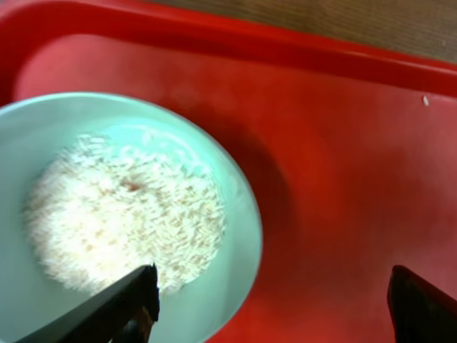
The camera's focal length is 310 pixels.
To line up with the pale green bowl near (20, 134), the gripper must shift left.
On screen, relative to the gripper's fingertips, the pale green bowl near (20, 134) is higher.
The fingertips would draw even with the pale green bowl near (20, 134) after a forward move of 0.04m.
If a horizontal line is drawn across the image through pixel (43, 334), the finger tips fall above it.
